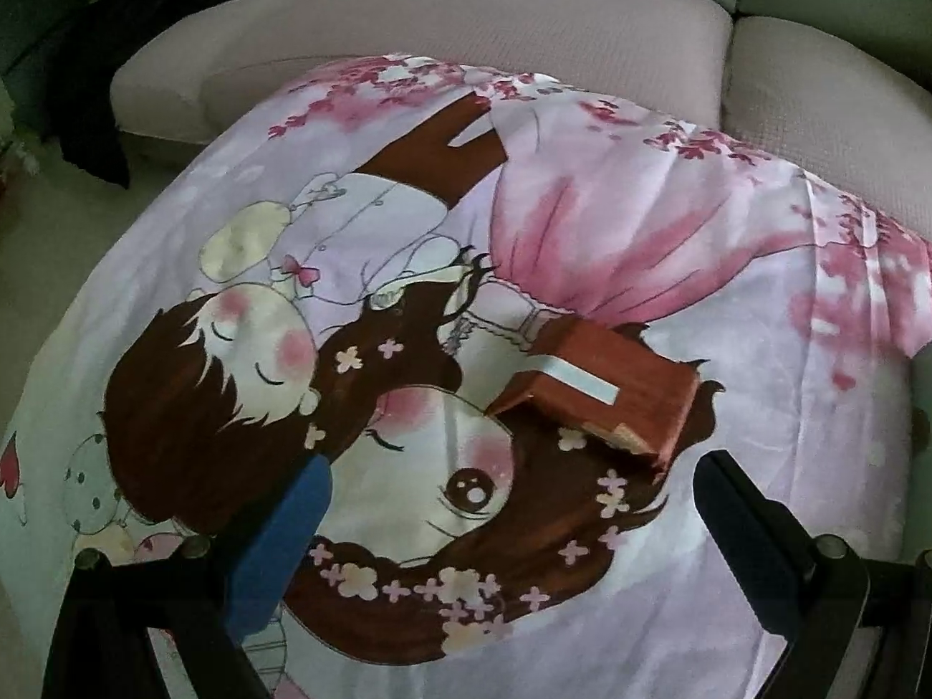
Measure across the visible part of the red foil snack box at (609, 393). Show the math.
True size: about 6.9 cm
Endpoints: (527, 362), (684, 422)
Size in pixels = sqrt((684 - 527)^2 + (422 - 362)^2) = 168 px
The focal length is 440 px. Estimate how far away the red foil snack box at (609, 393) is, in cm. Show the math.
Depth = focal length * true size / size in pixels = 440 * 6.9 / 168 = 18.1 cm
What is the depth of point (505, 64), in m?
0.372
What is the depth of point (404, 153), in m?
0.269
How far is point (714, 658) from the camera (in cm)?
13.0
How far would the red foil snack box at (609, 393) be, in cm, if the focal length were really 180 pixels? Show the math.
Depth = focal length * true size / size in pixels = 180 * 6.9 / 168 = 7.4 cm
